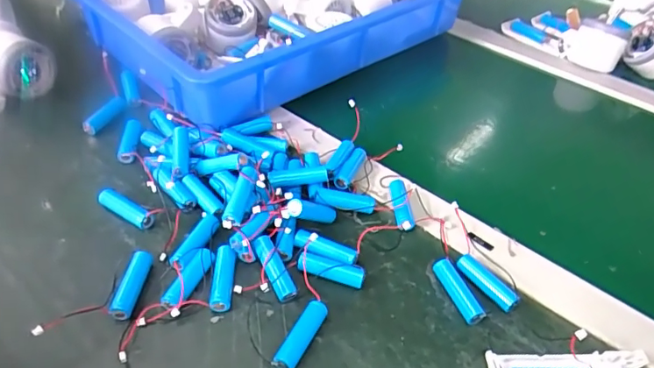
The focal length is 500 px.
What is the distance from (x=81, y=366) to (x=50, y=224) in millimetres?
133

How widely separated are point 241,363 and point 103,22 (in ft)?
1.27

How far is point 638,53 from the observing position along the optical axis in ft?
2.00

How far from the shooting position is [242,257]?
375mm

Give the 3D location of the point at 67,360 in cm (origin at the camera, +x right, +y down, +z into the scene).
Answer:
(-16.3, 11.1, 31.3)

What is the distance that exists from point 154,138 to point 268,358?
0.802ft

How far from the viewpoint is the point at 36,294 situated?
0.35 meters

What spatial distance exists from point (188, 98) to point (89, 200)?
12.3 centimetres

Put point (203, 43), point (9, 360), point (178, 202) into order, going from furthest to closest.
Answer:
point (203, 43) > point (178, 202) > point (9, 360)

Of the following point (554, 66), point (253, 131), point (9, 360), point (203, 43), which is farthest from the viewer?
point (554, 66)

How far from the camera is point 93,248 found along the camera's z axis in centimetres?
38.1

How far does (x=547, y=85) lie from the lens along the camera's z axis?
0.66 meters

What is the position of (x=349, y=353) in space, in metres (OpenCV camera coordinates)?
(0.015, 0.113, 0.333)

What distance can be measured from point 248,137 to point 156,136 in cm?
8.6

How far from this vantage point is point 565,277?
381mm

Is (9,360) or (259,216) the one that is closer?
(9,360)

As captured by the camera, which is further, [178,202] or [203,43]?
[203,43]

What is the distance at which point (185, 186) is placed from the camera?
42.1 centimetres

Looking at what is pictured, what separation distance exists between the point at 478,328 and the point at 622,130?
45.8 cm

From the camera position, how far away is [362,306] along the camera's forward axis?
36.2cm

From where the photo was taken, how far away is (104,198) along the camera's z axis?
404 mm

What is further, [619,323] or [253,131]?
[253,131]

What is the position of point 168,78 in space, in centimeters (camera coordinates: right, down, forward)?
(-14.3, -9.5, 45.1)
